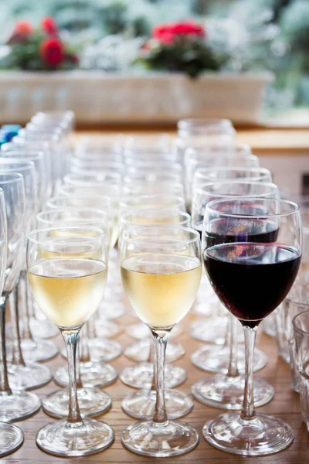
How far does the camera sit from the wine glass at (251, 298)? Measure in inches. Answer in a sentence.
In this image, the depth of the wine glass at (251, 298) is roughly 33.8in.
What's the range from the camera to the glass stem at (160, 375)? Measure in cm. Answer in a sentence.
Measured from the camera, the glass stem at (160, 375) is 87.4cm away.
